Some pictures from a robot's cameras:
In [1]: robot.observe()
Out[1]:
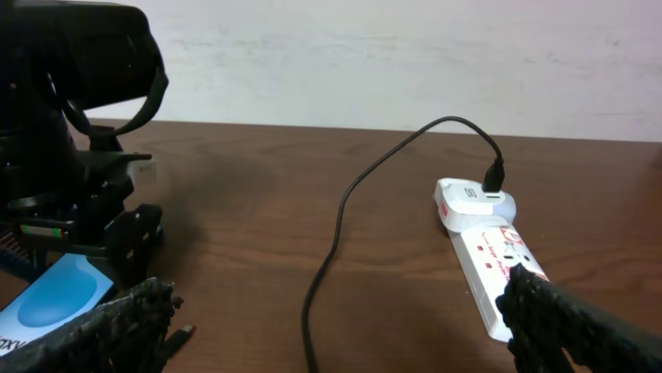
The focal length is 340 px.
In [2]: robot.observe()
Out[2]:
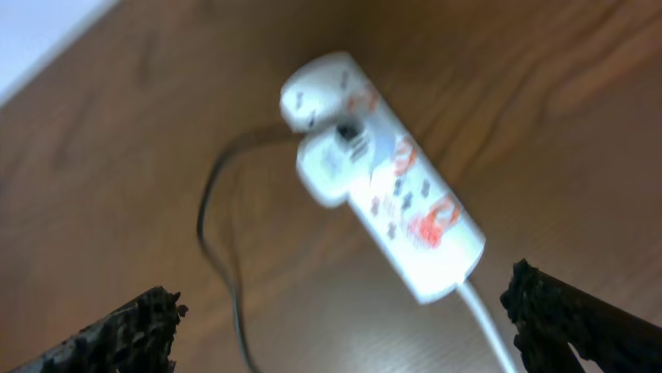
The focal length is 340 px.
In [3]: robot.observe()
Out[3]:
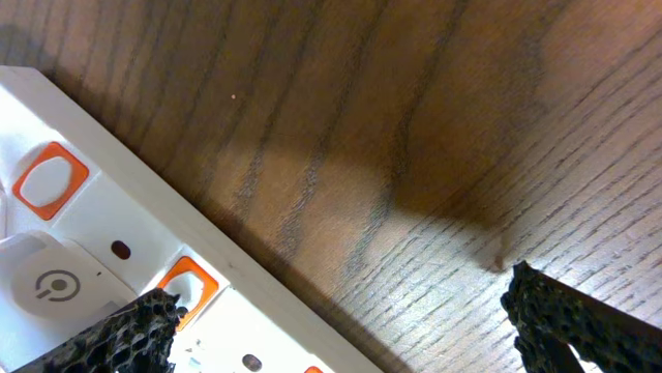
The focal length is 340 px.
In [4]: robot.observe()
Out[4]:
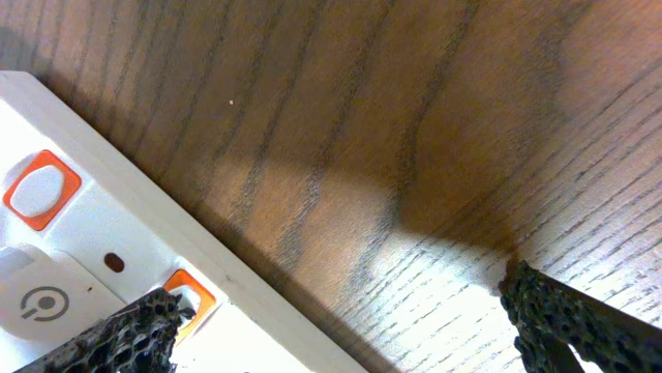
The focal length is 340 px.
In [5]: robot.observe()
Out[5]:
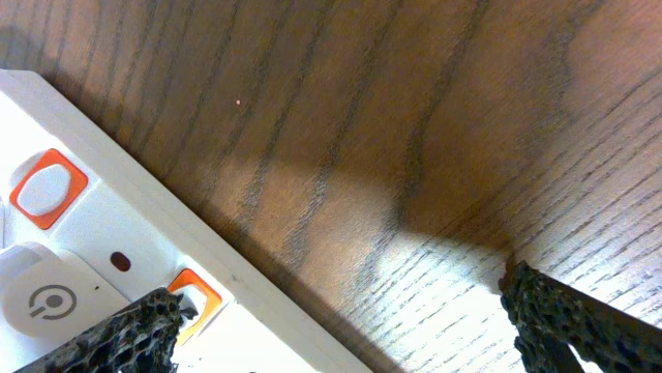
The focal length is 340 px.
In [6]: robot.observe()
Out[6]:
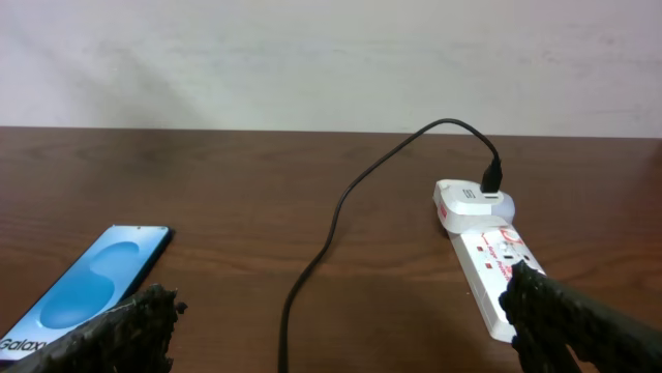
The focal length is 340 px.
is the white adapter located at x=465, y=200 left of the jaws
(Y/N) N
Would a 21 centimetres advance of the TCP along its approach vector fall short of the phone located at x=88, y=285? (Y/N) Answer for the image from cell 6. N
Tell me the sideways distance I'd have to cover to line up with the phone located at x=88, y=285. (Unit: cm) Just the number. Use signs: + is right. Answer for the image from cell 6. -21.8
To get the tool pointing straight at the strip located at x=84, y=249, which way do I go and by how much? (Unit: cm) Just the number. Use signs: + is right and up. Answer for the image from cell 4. -7.4, 1.2
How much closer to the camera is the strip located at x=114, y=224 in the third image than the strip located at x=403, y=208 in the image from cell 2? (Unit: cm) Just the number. 15.3
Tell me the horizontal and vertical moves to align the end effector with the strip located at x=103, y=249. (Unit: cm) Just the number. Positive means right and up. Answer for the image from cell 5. -6.8, 1.2
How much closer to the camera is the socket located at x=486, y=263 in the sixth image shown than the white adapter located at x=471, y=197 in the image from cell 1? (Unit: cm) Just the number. 4.7
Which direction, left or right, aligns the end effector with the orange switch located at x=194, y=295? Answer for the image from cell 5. left
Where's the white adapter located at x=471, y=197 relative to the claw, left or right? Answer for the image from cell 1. right
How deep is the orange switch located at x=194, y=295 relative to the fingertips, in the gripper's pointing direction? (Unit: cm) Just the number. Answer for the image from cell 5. 0.6
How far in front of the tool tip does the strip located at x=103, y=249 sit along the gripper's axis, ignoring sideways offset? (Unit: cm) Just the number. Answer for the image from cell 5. 1.1
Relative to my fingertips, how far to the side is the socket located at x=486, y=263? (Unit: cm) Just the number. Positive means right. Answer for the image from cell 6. 14.2
